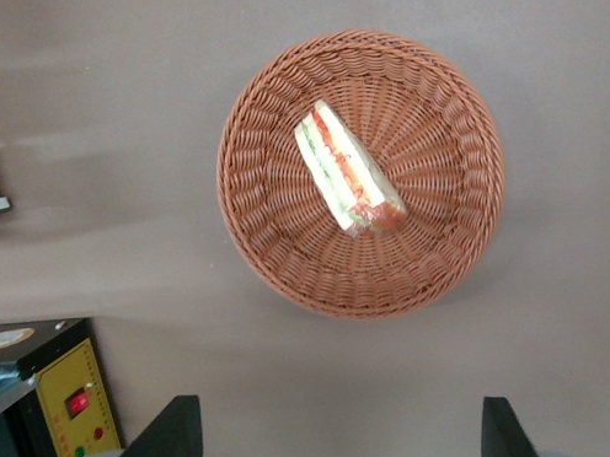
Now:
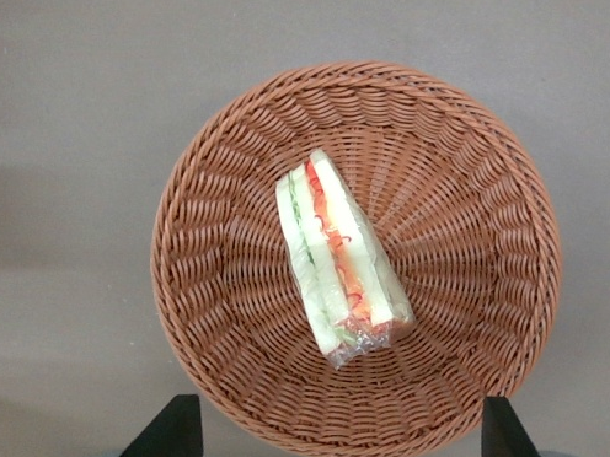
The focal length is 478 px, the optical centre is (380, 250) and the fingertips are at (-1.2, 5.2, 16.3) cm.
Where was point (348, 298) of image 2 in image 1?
[355, 193]
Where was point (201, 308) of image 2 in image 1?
[257, 228]
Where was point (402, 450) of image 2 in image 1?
[412, 303]
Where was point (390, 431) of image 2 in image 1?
[403, 293]
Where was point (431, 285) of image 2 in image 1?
[416, 186]
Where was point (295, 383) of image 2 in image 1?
[332, 273]
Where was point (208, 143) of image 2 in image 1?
[243, 108]
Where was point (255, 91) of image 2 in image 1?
[269, 66]
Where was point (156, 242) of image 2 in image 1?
[220, 184]
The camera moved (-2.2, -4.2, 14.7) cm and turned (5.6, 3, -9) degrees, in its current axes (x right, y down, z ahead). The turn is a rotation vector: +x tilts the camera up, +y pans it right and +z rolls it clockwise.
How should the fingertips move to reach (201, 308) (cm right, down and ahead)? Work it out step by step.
Match in image 1: (257, 228)
Lens distortion: small
Without the rotation = (257, 228) rotated by (-5.6, -3, 9) degrees = (232, 253)
Shift in y = 253 − 308 = -55 px
Pixels from centre = 253 − 250 = 3 px
Depth = (focal length × move down − pixels from centre × move ahead) / shift = (478 × (-4.2) − 3 × 14.7) / (-55) = (-2007.6 − 44.1) / (-55) = -2051.7 / (-55) = 37.3 cm
Right of the camera ≈ -14.1 cm
Down from the camera ≈ 4.6 cm
From the fingertips = (right, down, depth) − fingertips = (-14.1, 4.6, 37.3) − (-1.2, 5.2, 16.3) = (-12.9, -0.6, 21.0) cm
Between the fingers? no
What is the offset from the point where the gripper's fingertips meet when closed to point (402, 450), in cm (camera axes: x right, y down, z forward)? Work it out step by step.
Match in image 1: (412, 303)
Lens distortion: small
Without the rotation = (412, 303) rotated by (-5.6, -3, 9) degrees = (375, 353)
Shift in y = 353 − 450 = -97 px
Pixels from centre = 353 − 250 = 103 px
Depth = (focal length × move down − pixels from centre × move ahead) / shift = (478 × (-4.2) − 103 × 14.7) / (-97) = (-2007.6 − 1514.1) / (-97) = -3521.7 / (-97) = 36.3 cm
Right of the camera = (x − centre x) × depth / focal length = (402 − 380) × 36.3 / 478 = 1.7 cm
Down from the camera = (y − centre y) × depth / focal length = (450 − 250) × 36.3 / 478 = 15.2 cm
From the fingertips = (right, down, depth) − fingertips = (1.7, 15.2, 36.3) − (-1.2, 5.2, 16.3) = (2.9, 10.0, 20.0) cm
Between the fingers? no
